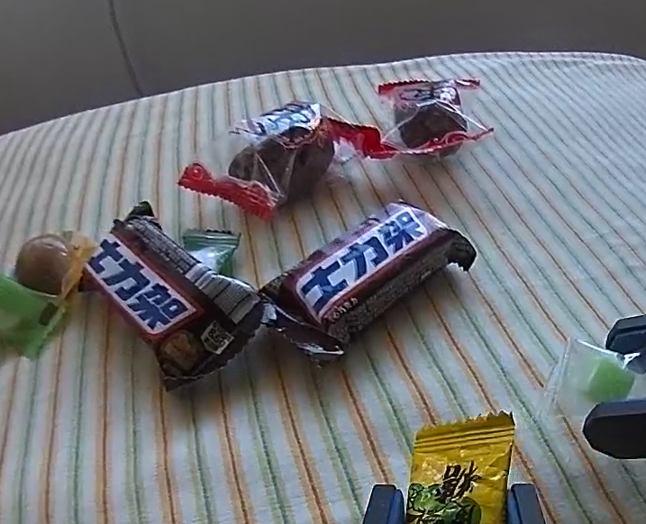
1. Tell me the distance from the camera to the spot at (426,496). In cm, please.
Approximately 11.0 cm.
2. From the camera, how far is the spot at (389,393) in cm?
Approximately 15.7 cm.
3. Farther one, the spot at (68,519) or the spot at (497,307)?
The spot at (497,307).
